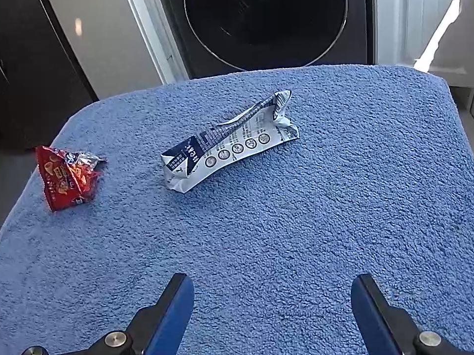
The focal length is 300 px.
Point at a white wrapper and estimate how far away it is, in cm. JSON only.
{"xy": [259, 128], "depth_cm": 26.8}
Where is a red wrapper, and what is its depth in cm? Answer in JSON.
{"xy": [68, 173], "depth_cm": 28.0}
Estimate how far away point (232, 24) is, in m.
0.806
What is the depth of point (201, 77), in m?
0.976
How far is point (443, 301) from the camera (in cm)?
17.6
